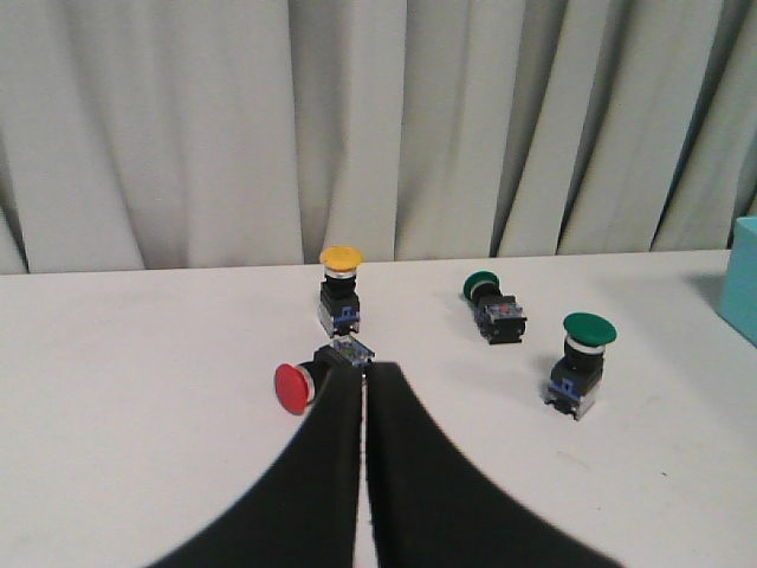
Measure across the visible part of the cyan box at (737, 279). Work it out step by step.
Actual size: about 10.9 cm
Endpoints: (737, 220), (737, 329)
Apparent size = 329 - 220 = 109 px
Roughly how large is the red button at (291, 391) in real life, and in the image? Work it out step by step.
Actual size: about 3.6 cm
Endpoints: (291, 366), (291, 412)
Apparent size = 412 - 366 = 46 px
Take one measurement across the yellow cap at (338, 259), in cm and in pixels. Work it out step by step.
Actual size: about 3.8 cm
Endpoints: (319, 259), (362, 259)
Apparent size = 362 - 319 = 43 px
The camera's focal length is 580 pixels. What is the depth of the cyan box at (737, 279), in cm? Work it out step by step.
Distance from the camera = focal length * actual size / apparent size = 580 * 10.9 / 109 = 58.0 cm
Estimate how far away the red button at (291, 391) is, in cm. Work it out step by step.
Distance from the camera = focal length * actual size / apparent size = 580 * 3.6 / 46 = 45.4 cm
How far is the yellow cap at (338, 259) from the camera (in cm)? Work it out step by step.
Distance from the camera = focal length * actual size / apparent size = 580 * 3.8 / 43 = 51.3 cm
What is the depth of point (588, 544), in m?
0.36
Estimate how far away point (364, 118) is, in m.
0.58
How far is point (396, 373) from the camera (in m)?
0.11
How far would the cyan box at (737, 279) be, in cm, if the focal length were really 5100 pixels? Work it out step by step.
Distance from the camera = focal length * actual size / apparent size = 5100 * 10.9 / 109 = 510.0 cm
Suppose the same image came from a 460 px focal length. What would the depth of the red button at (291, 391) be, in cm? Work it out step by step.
Distance from the camera = focal length * actual size / apparent size = 460 * 3.6 / 46 = 36.0 cm
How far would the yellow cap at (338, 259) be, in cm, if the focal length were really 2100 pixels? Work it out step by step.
Distance from the camera = focal length * actual size / apparent size = 2100 * 3.8 / 43 = 185.6 cm
